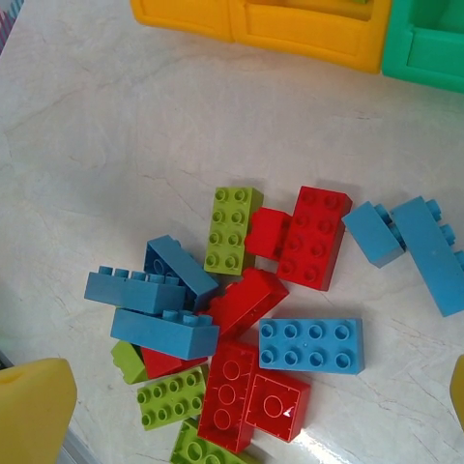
Input: Is the blue brick at pixel <308, 345> small enough across to fit between gripper fingers set to 2 inches?
Output: yes
Input: Going by the picture alone, is the blue brick at pixel <308, 345> up or down from the blue lego at pixel <441, 266>? One word.
Output: down
Input: For a robot that picked up the blue lego at pixel <441, 266>, which way would it carry it to reach the blue brick at pixel <308, 345>, left or right in the frame?
Output: left
